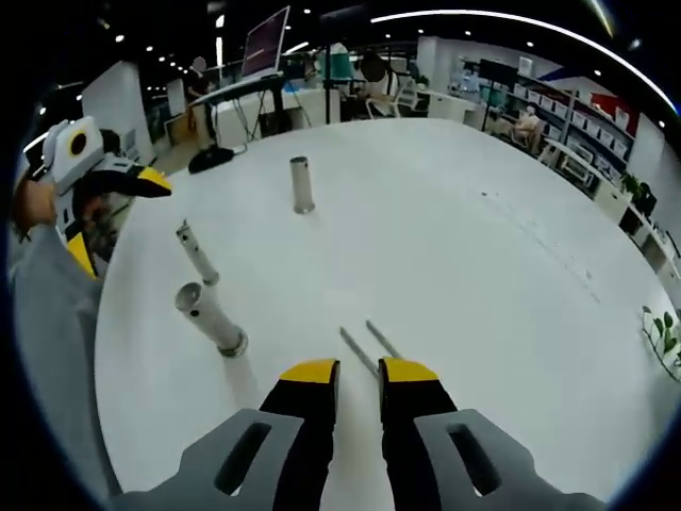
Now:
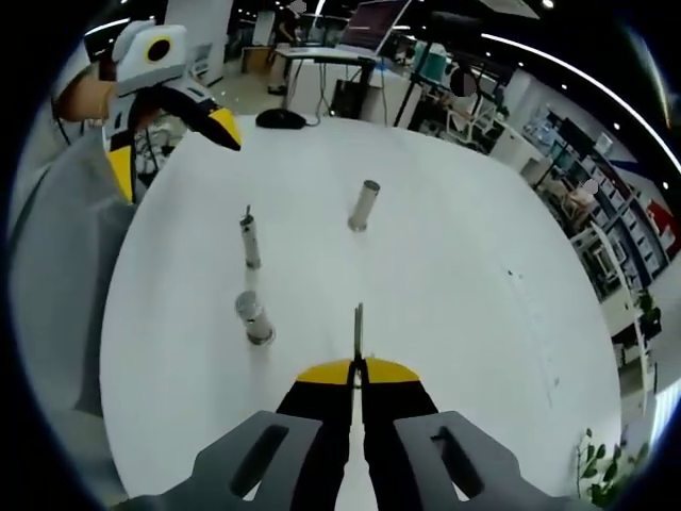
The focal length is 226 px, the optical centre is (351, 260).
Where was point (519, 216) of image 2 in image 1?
[470, 151]
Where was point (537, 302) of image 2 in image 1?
[526, 212]
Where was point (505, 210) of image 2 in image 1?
[453, 150]
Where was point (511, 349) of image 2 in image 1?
[522, 261]
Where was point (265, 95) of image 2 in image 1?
hidden
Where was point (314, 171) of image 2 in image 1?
[251, 186]
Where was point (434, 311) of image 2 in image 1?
[417, 253]
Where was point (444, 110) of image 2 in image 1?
[364, 101]
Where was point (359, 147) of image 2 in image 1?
[288, 153]
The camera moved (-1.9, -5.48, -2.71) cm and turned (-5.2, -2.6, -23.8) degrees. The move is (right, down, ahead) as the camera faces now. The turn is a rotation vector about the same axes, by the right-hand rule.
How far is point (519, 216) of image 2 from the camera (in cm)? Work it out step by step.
In image 1: (470, 151)
Lens distortion: too large to triangulate
Depth by eye ≈ 46.7 cm
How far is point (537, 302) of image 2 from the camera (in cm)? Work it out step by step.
In image 1: (526, 212)
Lens distortion: too large to triangulate
Depth by eye ≈ 30.1 cm
